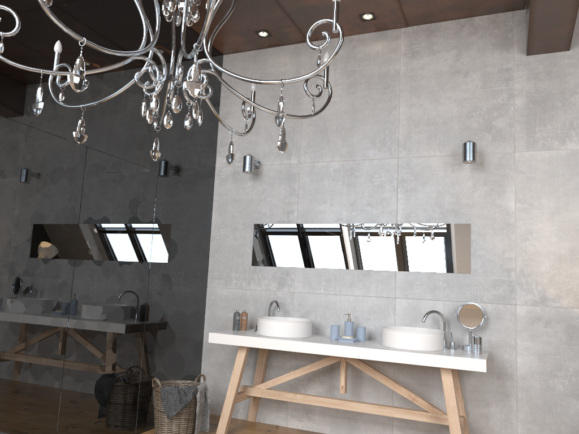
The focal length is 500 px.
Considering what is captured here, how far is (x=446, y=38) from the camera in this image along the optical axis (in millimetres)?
4073

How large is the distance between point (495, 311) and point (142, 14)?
9.95 feet

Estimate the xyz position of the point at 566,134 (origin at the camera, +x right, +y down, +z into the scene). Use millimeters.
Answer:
(2005, -596, 3632)

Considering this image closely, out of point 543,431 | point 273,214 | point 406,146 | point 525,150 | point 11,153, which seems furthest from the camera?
point 273,214

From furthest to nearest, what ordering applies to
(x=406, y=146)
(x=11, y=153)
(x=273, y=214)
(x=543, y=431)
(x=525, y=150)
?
(x=273, y=214), (x=406, y=146), (x=525, y=150), (x=543, y=431), (x=11, y=153)

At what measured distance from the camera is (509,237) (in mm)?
3682

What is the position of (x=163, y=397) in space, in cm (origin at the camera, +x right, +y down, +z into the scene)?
(-91, 131, 362)

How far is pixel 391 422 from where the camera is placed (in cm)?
382

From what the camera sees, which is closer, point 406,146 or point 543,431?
point 543,431

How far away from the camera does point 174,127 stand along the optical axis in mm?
4180

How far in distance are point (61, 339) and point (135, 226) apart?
97 centimetres

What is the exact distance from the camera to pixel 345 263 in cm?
413

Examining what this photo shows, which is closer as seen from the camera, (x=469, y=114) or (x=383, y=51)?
(x=469, y=114)

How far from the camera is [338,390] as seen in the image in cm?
401

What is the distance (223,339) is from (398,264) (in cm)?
149

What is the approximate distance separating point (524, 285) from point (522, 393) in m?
0.75

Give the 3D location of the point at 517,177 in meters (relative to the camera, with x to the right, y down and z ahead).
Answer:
(1.69, -0.29, 3.72)

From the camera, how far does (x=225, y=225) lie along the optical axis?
15.2ft

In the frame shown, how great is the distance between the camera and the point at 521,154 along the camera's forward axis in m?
3.73

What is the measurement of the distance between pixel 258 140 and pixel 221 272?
1255 millimetres

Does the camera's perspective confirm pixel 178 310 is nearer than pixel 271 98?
Yes

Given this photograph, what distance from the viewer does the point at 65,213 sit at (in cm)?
314

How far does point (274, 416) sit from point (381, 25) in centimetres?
340
